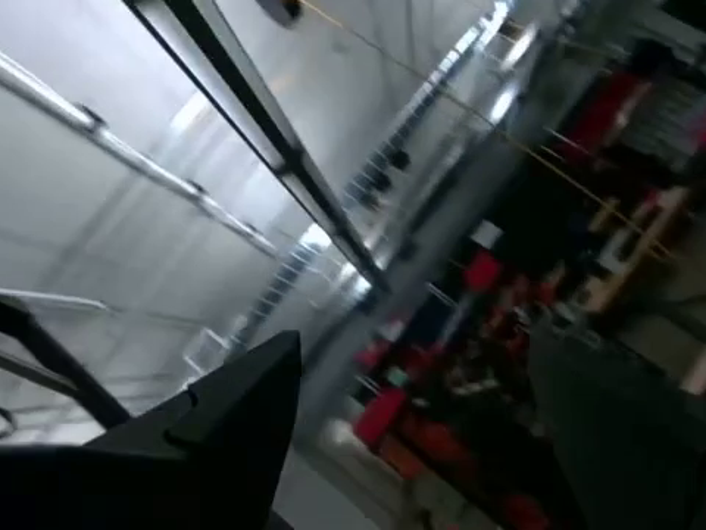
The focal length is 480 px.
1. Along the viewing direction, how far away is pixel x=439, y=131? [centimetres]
That's 453.7 cm.
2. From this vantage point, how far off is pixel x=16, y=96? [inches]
The camera is 70.8 in from pixel x=16, y=96.
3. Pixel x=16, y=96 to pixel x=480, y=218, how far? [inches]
It comes to 156.2 in.
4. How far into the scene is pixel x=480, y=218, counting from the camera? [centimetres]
Maybe 483.2 cm.
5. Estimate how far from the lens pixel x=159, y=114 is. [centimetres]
I'd estimate 231.5 cm.
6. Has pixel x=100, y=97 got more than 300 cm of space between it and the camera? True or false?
False
